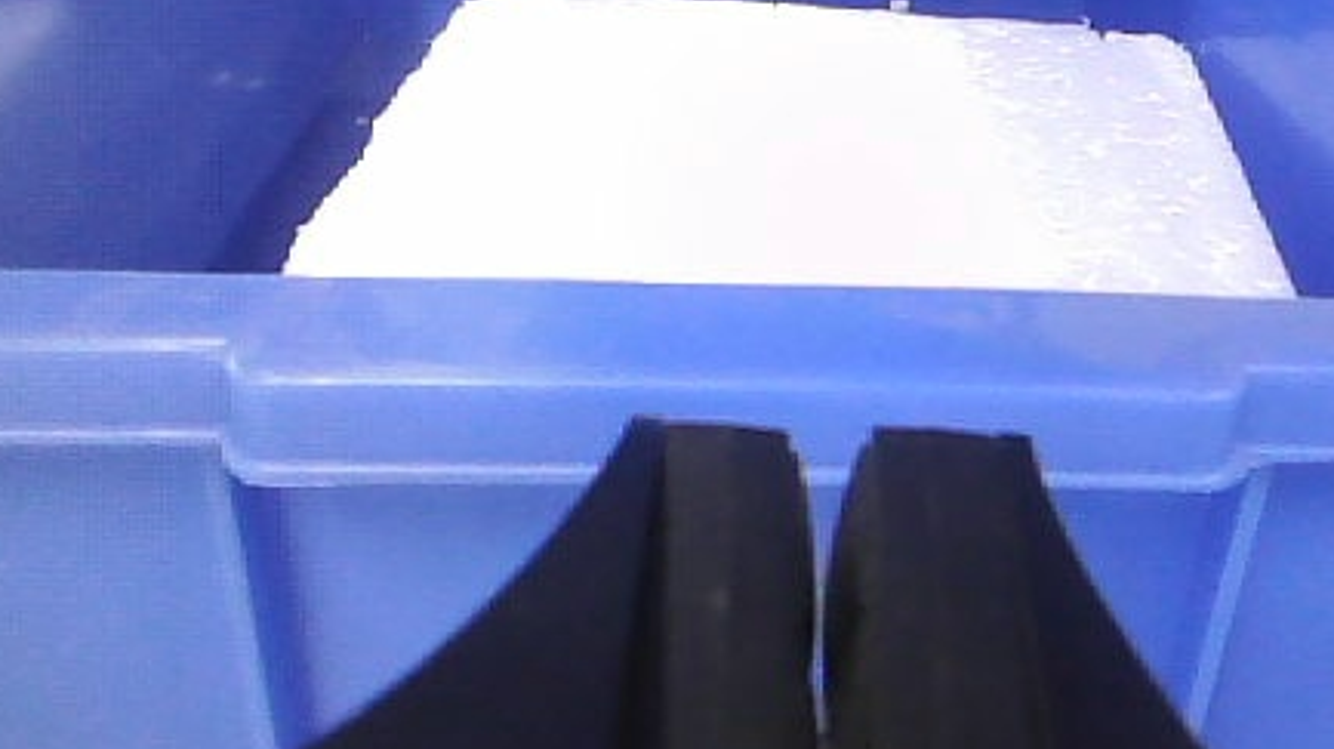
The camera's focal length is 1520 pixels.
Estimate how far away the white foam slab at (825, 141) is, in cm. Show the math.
True size ≈ 24.6 cm
Edges: (371, 131), (1233, 151)
Size in pixels = √((1233 − 371)² + (151 − 131)²) = 862 px
Distance = focal length × true size / size in pixels = 1520 × 24.6 / 862 = 43.4 cm
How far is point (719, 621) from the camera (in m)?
0.094
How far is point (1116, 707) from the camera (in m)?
0.087
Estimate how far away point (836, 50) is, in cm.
49.0
